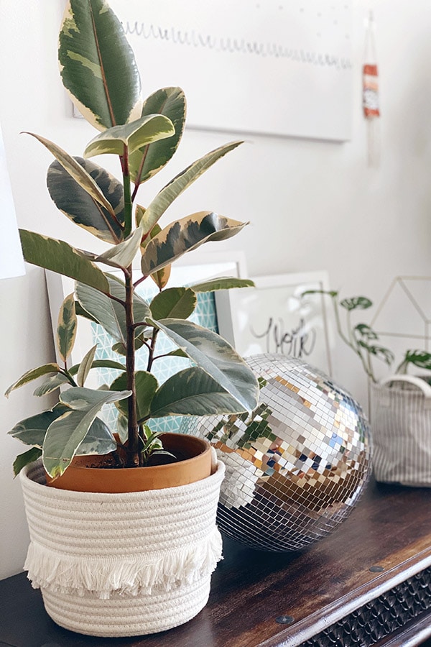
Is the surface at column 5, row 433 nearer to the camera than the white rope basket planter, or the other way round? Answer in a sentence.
Of the surface at column 5, row 433 and the white rope basket planter, the one nearer the lens is the white rope basket planter.

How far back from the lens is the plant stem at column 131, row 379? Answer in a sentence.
From where the picture was taken, the plant stem at column 131, row 379 is about 5 feet away.

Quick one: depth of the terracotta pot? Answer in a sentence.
The distance between the lens and the terracotta pot is 4 feet.

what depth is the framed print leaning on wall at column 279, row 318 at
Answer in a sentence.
From where the picture was taken, the framed print leaning on wall at column 279, row 318 is about 7 feet away.

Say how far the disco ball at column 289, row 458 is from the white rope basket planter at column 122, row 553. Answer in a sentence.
From the disco ball at column 289, row 458 to the white rope basket planter at column 122, row 553 it is 1 foot.

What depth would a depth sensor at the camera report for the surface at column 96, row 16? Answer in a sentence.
The surface at column 96, row 16 lies at roughly 4 feet from the camera.

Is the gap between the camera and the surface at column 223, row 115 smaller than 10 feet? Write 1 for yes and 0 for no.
1

